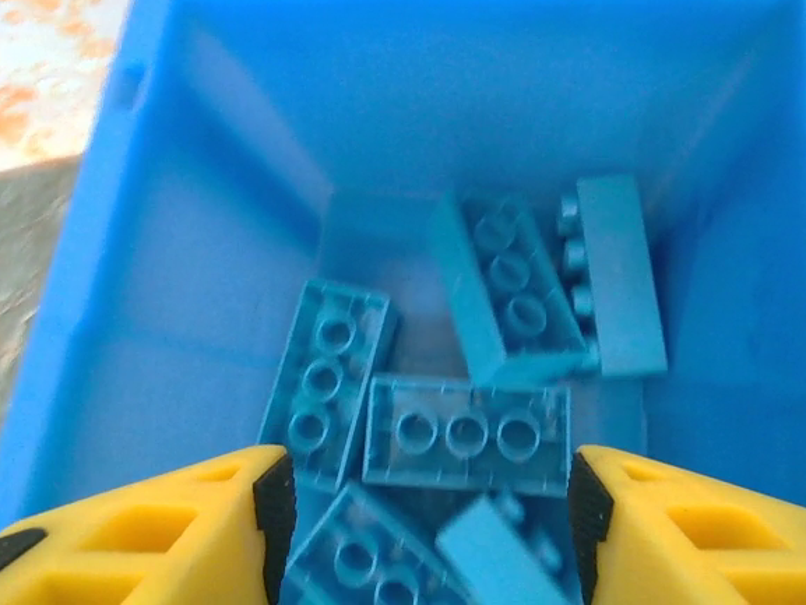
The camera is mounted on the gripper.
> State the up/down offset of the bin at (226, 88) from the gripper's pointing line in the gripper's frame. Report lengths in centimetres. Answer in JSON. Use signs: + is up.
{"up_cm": 5.2}
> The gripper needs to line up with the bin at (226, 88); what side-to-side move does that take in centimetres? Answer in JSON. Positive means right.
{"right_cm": -5.3}
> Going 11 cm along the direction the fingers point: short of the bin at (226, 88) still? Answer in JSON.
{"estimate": false}
